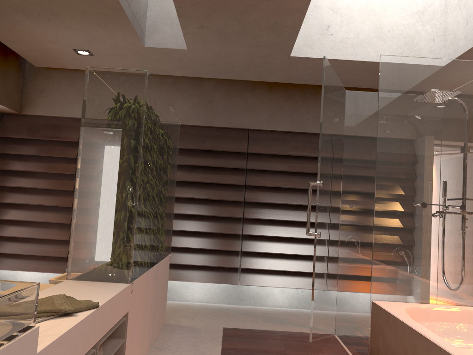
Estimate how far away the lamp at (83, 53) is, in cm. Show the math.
Edge pixels: (73, 49), (93, 55)
Actual size ≈ 20.7 cm
Size in pixels = √((93 - 73)² + (55 - 49)²) = 21 px
Focal length ≈ 410 px
Depth = focal length · actual size / size in pixels = 410 · 20.7 / 21 = 404.1 cm
